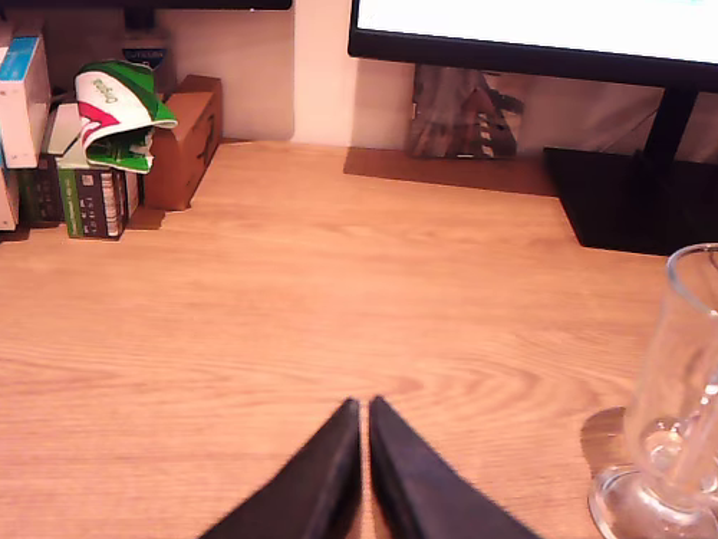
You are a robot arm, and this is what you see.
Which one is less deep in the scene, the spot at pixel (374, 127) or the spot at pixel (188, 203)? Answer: The spot at pixel (188, 203).
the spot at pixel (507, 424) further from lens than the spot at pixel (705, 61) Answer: No.
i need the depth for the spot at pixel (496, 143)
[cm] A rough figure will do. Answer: 60 cm.
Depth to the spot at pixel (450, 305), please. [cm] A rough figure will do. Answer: 39 cm.
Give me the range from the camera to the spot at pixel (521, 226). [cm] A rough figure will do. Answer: 49 cm.
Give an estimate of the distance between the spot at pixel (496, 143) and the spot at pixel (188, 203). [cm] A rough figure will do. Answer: 29 cm.
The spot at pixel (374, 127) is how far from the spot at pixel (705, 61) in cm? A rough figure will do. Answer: 27 cm.
